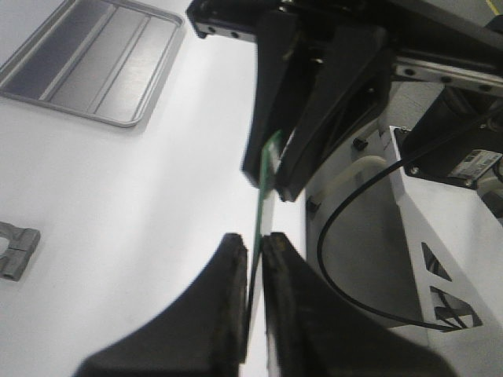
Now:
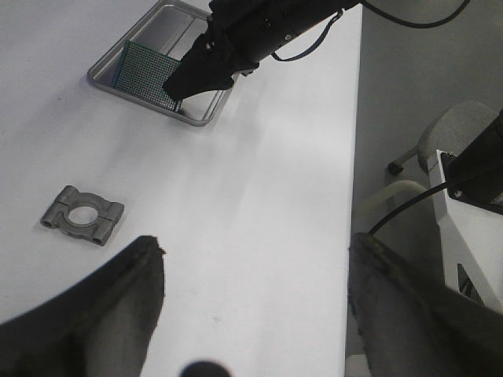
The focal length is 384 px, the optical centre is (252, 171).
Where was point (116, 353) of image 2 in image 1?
on the gripper
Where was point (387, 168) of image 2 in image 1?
[353, 144]
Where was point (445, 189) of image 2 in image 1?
[401, 167]
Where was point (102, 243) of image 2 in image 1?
[16, 279]
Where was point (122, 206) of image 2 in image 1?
[38, 231]
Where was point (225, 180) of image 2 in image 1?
[161, 185]
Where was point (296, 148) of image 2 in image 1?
[241, 140]
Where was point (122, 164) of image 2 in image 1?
[38, 181]
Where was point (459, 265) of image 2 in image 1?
[423, 243]
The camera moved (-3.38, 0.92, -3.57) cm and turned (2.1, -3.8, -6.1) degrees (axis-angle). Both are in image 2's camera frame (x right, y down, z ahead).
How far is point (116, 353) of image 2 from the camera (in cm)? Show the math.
In image 1: it moves with the camera, so can't triangulate
Depth ~ 8.3 cm
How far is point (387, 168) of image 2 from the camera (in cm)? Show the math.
In image 1: (353, 144)
Lens distortion: small
Without the rotation = (353, 144) rotated by (-2.1, 3.8, 6.1) degrees = (382, 170)
Shift in x = 382 - 387 = -5 px, too small to triangulate
Depth ~ 160.3 cm
